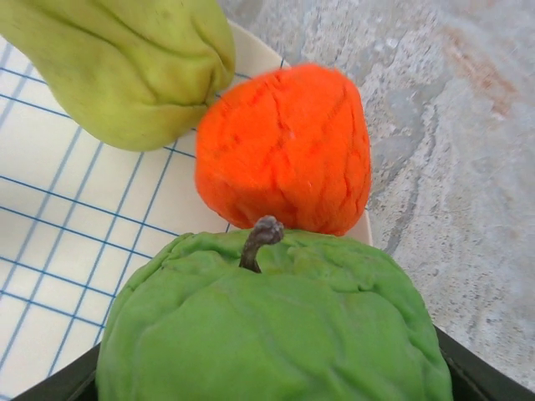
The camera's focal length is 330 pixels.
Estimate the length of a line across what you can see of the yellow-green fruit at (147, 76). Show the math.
True span ≈ 6.3 cm
Opposite edges: (41, 76), (234, 76)
Apparent span = 234 - 41 = 193 px
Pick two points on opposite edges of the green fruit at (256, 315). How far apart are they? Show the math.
True span ≈ 6.8 cm
Opposite edges: (109, 315), (429, 315)
Apparent span = 429 - 109 = 320 px
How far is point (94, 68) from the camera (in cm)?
9.3
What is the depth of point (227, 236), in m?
0.086
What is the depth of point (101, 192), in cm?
14.4
